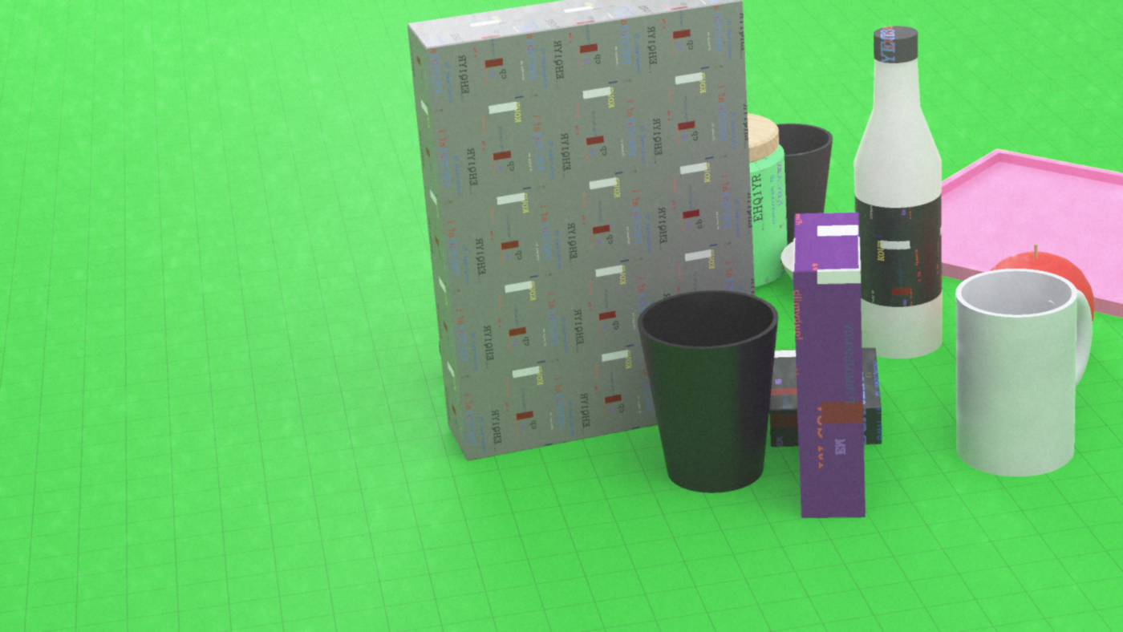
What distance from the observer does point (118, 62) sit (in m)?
2.44

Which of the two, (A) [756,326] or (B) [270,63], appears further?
(B) [270,63]

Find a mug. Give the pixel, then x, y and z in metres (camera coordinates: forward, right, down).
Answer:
(1019, 370), at (1.462, 0.285, 0.034)

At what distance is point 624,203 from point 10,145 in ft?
2.96

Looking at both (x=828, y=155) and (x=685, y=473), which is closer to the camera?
(x=685, y=473)

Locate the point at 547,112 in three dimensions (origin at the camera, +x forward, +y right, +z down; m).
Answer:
(1.486, -0.009, -0.129)

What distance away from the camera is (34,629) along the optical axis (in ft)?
4.62

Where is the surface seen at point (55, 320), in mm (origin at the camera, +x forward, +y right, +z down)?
(1833, -395, 3)

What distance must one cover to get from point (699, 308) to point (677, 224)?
59 millimetres

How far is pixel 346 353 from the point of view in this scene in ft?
5.70

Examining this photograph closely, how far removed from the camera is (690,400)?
4.818ft

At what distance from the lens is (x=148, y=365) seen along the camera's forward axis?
5.721 feet

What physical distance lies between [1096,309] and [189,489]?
0.66m

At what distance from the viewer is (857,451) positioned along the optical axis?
144.0 cm

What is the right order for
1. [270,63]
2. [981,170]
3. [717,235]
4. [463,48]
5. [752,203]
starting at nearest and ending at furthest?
1. [463,48]
2. [717,235]
3. [752,203]
4. [981,170]
5. [270,63]

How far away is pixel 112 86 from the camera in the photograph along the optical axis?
236.8 centimetres

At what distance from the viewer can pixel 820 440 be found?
1439 mm

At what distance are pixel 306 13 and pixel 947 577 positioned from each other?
1361mm
